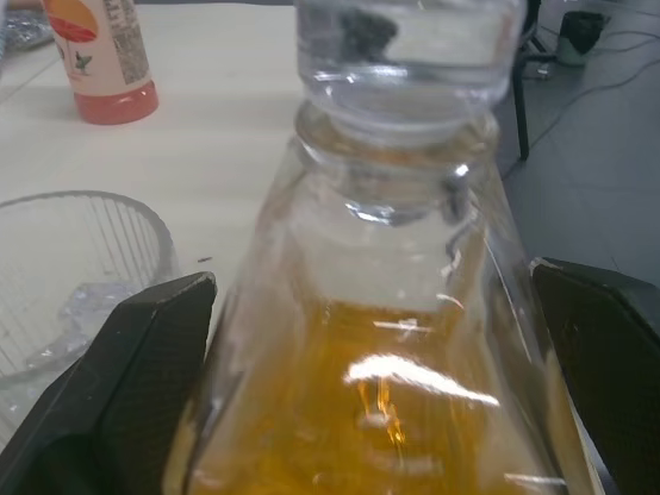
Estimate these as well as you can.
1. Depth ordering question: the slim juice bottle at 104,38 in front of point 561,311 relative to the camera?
No
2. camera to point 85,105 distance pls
The camera is separated from point 85,105 by 36.0 centimeters.
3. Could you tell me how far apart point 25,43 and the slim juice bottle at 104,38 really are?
The distance from point 25,43 to the slim juice bottle at 104,38 is 21.8 centimeters.
